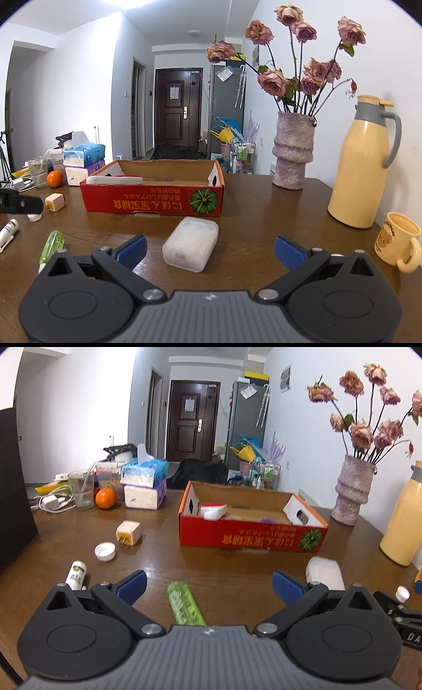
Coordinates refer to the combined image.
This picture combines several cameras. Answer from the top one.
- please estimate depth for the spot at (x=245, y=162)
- approx. 2.133 m
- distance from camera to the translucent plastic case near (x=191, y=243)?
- approx. 0.275 m
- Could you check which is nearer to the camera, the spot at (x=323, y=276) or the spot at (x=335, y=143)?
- the spot at (x=323, y=276)
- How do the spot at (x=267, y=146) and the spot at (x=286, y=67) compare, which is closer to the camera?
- the spot at (x=286, y=67)
